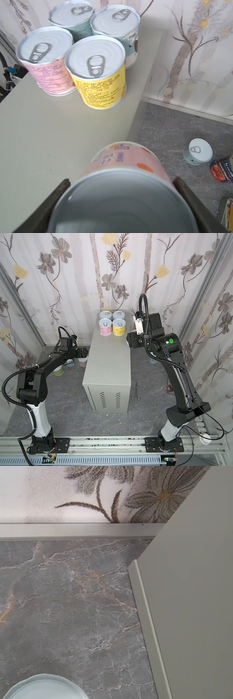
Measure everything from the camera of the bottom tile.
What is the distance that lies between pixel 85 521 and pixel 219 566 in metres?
0.202

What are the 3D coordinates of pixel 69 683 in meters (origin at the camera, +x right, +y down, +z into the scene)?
(-0.033, 0.067, 0.161)

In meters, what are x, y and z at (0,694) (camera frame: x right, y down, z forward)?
(-0.103, 0.094, 0.188)

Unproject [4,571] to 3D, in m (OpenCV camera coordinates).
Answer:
(-0.123, -0.012, 0.241)

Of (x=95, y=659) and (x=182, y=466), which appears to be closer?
(x=95, y=659)

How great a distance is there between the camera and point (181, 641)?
0.736ft

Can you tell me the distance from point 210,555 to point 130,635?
0.114m

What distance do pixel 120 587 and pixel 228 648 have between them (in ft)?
0.442

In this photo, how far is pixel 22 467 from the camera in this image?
248mm

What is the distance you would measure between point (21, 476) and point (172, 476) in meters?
0.189

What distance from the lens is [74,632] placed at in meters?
0.242

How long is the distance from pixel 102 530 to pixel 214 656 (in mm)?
210

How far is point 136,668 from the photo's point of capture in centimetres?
25.3

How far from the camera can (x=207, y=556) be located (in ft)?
0.656

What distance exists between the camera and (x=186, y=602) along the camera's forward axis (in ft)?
0.720

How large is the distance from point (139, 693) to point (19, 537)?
0.209 metres

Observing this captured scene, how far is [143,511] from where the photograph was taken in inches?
14.45

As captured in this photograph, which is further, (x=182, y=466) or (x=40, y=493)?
(x=182, y=466)

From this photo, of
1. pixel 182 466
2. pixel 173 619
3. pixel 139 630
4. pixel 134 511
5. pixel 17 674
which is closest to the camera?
pixel 17 674

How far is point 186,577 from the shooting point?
0.220 meters

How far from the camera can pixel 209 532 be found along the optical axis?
0.651 feet

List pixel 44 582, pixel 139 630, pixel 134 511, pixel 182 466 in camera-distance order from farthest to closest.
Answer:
pixel 134 511 → pixel 182 466 → pixel 139 630 → pixel 44 582

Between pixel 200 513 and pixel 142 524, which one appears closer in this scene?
pixel 200 513
